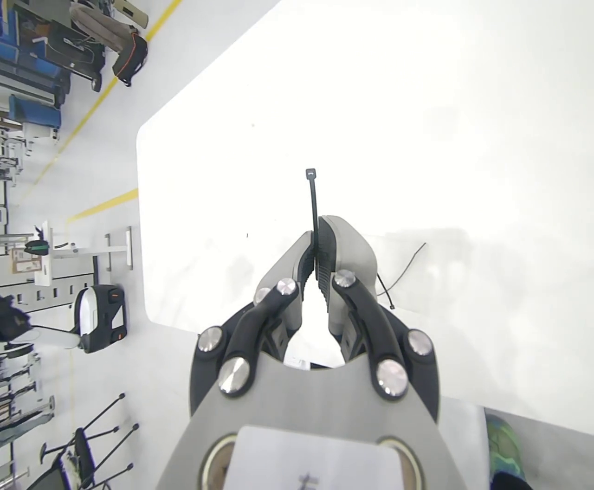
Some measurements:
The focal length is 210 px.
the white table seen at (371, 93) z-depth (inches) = 10
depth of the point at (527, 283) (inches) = 8
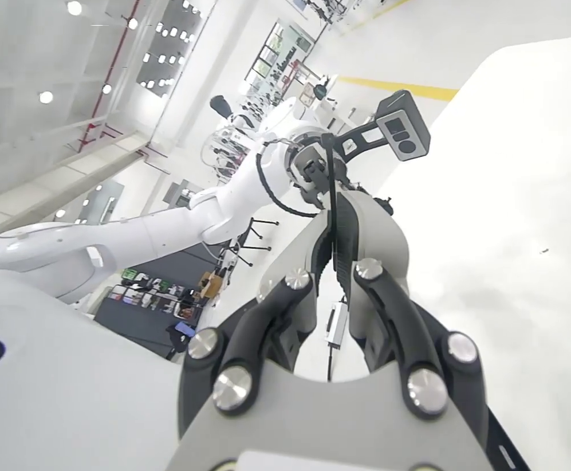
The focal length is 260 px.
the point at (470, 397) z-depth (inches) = 2
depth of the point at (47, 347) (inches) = 13
